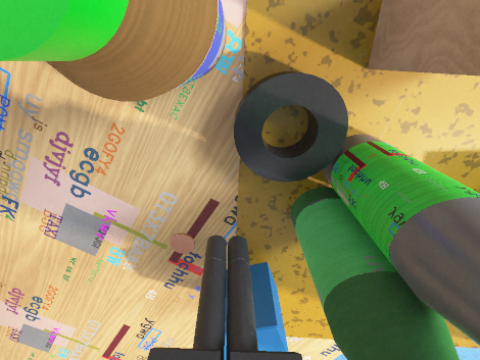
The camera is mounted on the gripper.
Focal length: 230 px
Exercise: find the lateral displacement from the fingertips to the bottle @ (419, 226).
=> right 6.8 centimetres
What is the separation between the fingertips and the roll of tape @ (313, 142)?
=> 7.9 centimetres
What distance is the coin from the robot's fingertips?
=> 9.3 centimetres
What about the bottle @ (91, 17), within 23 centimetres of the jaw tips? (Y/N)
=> Y
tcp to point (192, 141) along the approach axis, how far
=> 6.3 centimetres
